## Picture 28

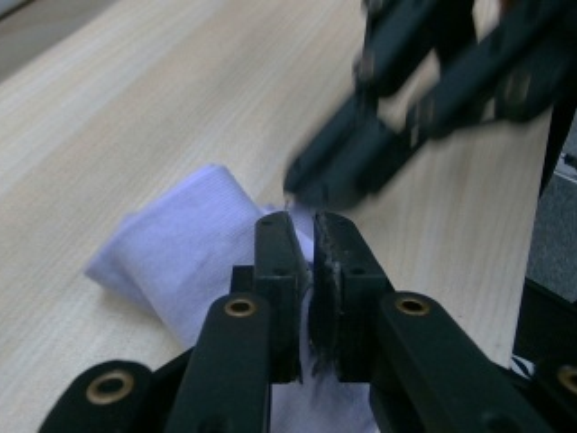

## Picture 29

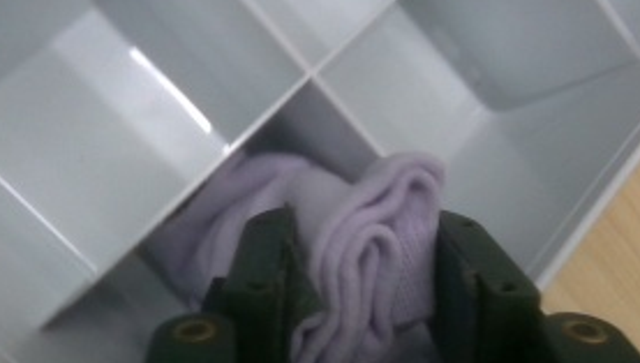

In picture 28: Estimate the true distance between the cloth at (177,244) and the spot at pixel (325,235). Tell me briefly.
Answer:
Roughly 1.5 inches.
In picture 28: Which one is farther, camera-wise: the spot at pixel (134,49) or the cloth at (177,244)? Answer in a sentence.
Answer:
It's the spot at pixel (134,49).
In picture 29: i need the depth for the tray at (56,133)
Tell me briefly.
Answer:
Roughly 5.7 inches from the viewpoint.
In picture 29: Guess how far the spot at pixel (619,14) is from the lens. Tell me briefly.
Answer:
7.4 inches from the camera.
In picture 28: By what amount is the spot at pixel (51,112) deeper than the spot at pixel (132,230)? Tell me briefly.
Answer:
Around 2.5 inches, I think.
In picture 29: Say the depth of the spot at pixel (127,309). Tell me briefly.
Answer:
Around 5.7 inches.
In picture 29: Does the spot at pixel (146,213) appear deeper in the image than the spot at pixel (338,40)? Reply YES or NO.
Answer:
NO
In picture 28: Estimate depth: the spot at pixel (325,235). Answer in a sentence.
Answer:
Its depth is about 3.5 inches.
